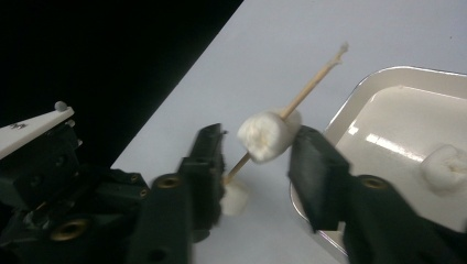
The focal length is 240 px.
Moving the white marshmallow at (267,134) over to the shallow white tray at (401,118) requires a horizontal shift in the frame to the right.
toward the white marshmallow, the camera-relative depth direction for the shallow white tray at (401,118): closer
